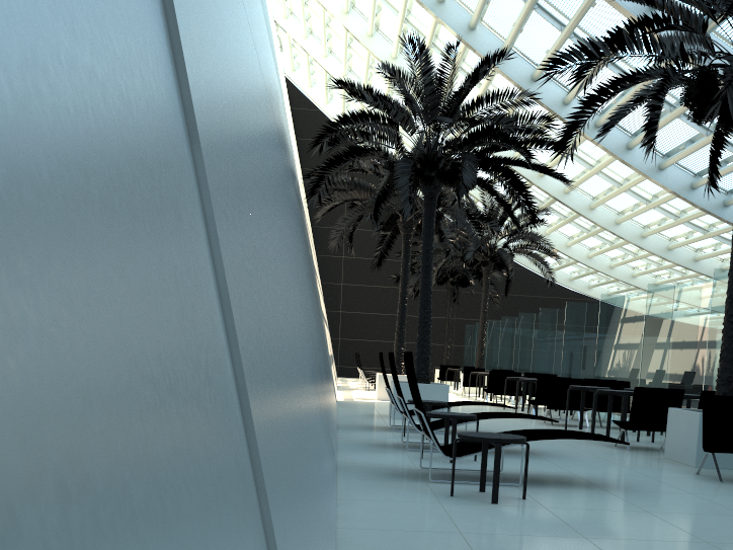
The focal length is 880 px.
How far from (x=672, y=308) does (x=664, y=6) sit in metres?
6.66

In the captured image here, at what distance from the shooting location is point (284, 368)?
3.28 m

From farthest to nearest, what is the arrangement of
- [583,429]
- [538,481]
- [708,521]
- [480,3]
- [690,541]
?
[480,3] > [583,429] > [538,481] > [708,521] > [690,541]

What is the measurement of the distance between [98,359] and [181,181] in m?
0.86

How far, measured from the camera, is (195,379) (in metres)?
1.36

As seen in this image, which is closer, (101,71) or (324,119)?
(101,71)

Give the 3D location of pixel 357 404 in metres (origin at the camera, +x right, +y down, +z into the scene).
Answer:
(-0.20, 2.82, 19.36)

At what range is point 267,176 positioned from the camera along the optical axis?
15.9ft

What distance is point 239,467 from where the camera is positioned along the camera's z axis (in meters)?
1.65

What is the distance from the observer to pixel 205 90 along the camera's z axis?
88.0 inches

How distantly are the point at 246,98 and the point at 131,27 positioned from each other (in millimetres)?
2724

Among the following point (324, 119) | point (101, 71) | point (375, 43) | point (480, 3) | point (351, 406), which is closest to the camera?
point (101, 71)

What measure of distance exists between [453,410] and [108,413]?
60.5 ft

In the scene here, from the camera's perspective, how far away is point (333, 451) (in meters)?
8.38

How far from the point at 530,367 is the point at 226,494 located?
1036 inches

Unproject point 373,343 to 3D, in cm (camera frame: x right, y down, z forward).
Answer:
(29, 314, 4085)

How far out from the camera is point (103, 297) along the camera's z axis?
2.99 ft

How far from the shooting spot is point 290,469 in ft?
8.55

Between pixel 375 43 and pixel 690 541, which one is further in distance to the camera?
pixel 375 43

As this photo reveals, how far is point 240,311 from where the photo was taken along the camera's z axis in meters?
2.05

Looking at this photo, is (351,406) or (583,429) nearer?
(583,429)

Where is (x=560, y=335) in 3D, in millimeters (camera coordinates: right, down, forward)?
(5232, 1609, 23849)

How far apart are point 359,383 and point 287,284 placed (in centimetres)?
2777
